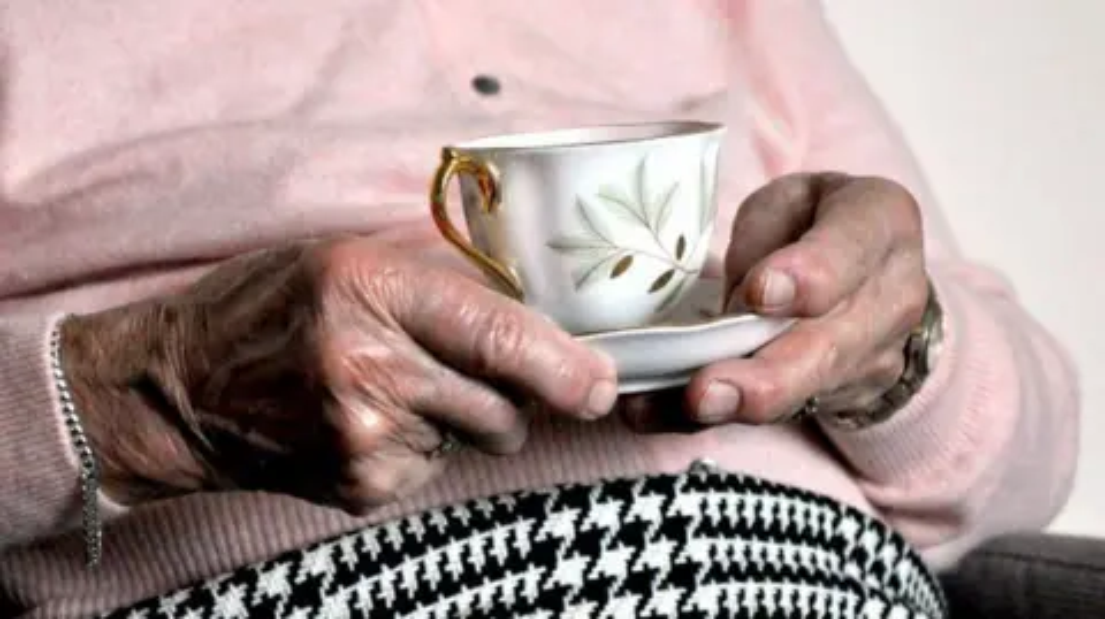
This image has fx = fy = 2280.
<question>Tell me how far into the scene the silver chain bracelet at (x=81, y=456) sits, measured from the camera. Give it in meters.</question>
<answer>0.802 m</answer>
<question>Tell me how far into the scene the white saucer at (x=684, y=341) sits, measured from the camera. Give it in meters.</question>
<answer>0.738 m</answer>
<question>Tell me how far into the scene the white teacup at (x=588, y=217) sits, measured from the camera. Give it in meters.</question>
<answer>0.774 m</answer>
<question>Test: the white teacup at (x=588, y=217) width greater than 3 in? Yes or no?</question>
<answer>Yes</answer>
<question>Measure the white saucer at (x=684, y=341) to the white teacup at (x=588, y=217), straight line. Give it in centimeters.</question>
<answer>6.3 cm</answer>
